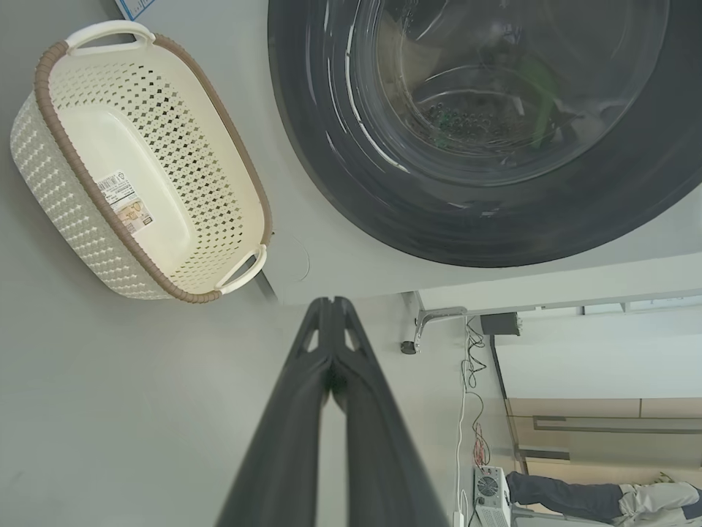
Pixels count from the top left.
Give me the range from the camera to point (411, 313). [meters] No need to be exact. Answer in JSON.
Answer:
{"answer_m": 1.51}
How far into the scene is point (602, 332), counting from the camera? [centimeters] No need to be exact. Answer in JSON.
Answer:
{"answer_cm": 329}
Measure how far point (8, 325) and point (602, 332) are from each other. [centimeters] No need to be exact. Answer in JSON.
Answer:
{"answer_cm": 395}
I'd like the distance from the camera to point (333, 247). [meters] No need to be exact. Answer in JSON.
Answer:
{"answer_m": 0.58}
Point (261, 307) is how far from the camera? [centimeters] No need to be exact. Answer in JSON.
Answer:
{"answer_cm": 68}
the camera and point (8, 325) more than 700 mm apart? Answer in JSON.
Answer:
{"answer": false}
